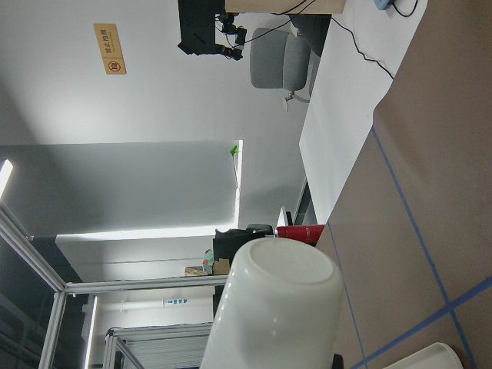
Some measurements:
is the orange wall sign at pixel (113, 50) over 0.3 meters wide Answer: no
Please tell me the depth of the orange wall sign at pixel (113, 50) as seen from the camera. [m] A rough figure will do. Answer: 2.6 meters from the camera.
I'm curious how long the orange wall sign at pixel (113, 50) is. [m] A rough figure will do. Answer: Roughly 0.4 meters.
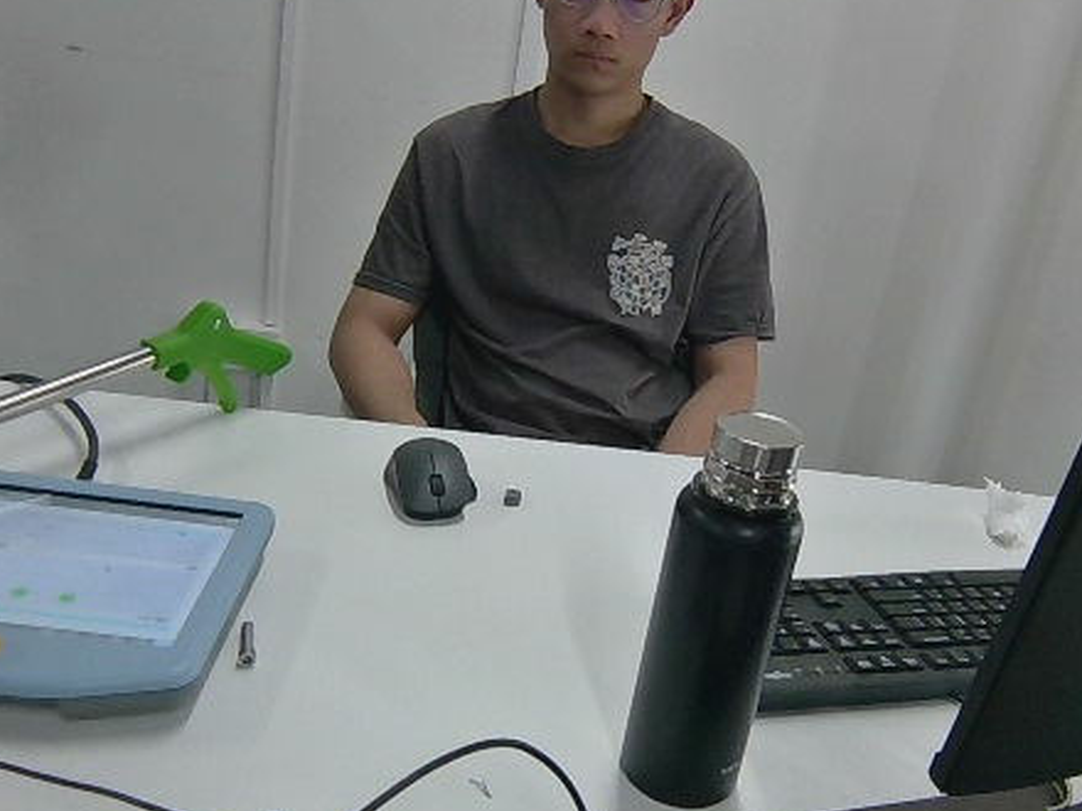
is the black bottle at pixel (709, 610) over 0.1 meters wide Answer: no
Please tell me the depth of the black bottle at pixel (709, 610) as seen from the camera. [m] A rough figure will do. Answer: 0.6 meters from the camera.
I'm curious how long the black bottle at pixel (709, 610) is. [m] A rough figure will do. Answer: Roughly 0.2 meters.
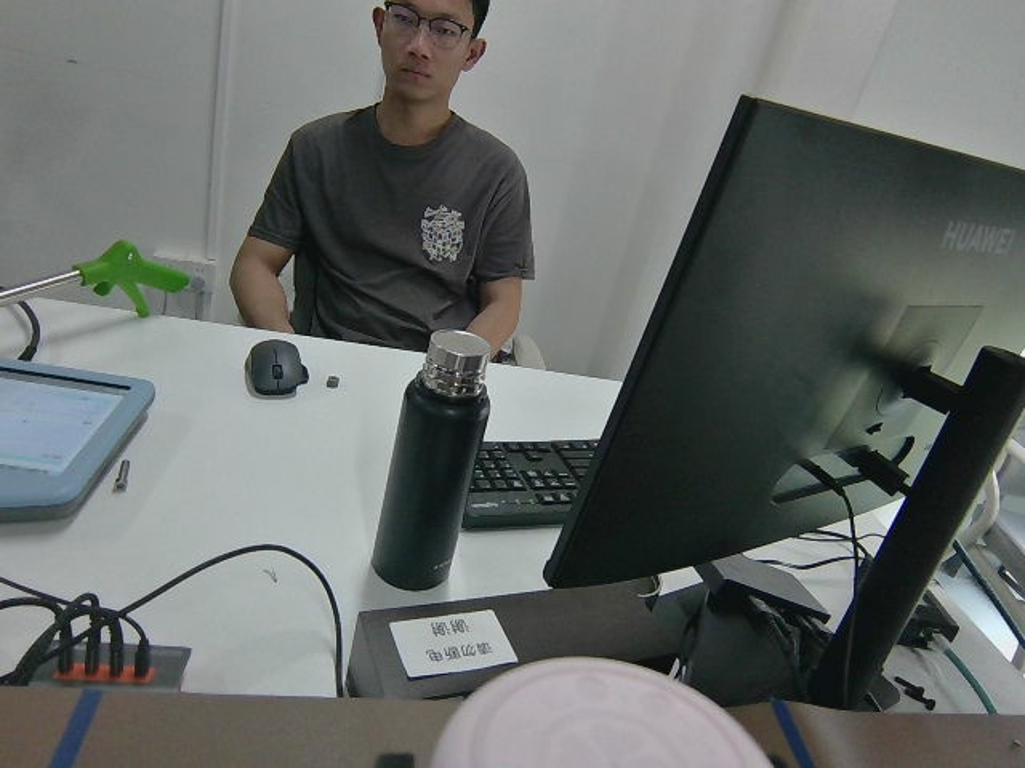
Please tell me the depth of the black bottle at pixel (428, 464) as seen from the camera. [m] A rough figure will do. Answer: 0.6 meters from the camera.
